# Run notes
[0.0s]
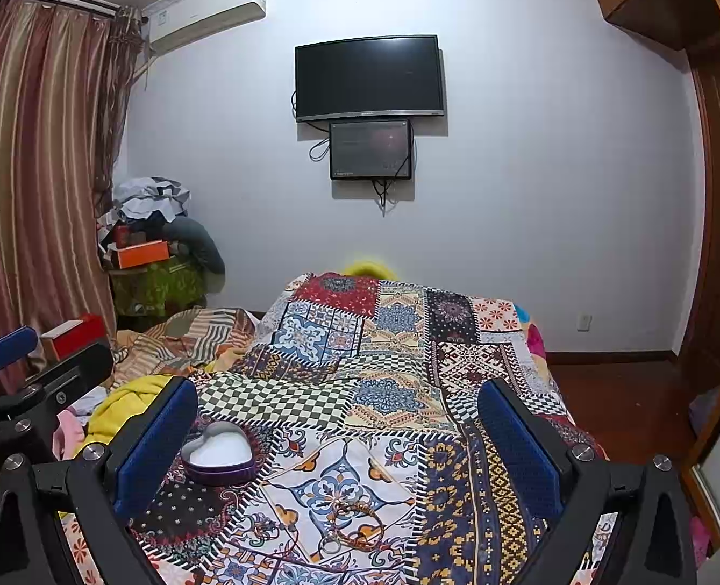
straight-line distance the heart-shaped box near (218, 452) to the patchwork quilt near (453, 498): 0.29 m.
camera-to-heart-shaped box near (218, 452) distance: 0.37 m.
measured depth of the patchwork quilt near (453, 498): 0.30 m.
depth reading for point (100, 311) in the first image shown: 1.48 m.
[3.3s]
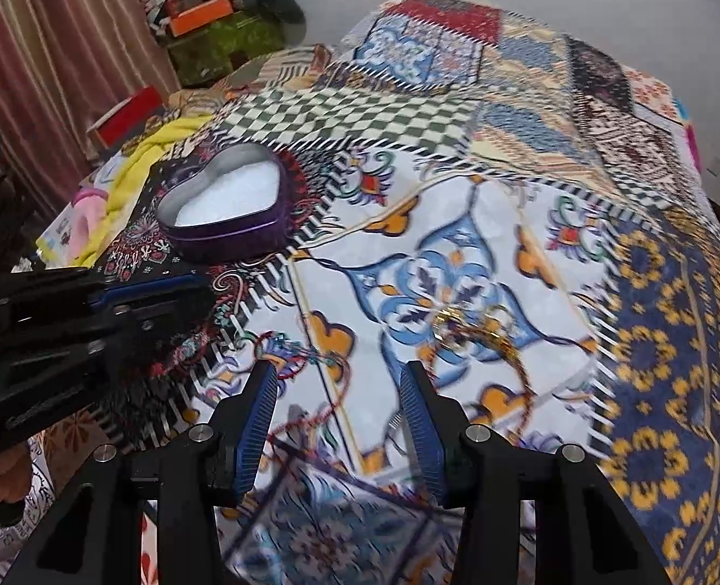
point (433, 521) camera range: 0.11 m.
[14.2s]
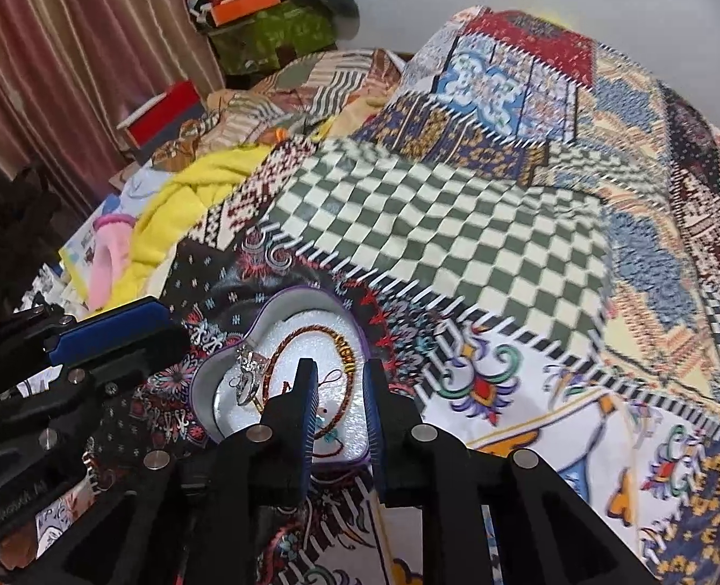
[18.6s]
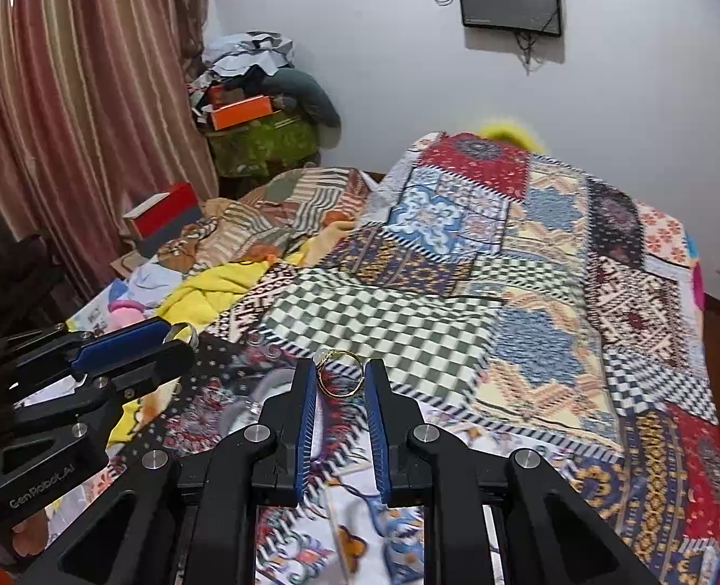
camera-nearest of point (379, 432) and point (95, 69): Point (379, 432).
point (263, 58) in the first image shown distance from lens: 1.45 m.
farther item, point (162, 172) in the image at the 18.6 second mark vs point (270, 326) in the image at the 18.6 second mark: Point (162, 172) in the image at the 18.6 second mark.
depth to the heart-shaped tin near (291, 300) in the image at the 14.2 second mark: 0.18 m.
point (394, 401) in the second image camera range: 0.15 m.
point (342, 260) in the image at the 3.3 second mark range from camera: 0.20 m.
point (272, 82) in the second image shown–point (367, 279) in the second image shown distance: 0.92 m.
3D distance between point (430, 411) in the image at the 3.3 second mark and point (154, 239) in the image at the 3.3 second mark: 0.24 m.
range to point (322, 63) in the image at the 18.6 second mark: 1.38 m.
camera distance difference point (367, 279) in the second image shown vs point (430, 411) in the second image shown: 0.10 m.
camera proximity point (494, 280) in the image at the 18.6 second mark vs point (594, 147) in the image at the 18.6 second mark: Point (494, 280) in the image at the 18.6 second mark.
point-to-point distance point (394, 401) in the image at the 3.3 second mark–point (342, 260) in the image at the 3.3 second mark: 0.09 m.
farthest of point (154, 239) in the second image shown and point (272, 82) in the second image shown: Point (272, 82) in the second image shown.
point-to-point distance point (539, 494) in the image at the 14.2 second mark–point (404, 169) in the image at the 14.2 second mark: 0.23 m.
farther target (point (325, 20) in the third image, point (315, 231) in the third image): Point (325, 20) in the third image.
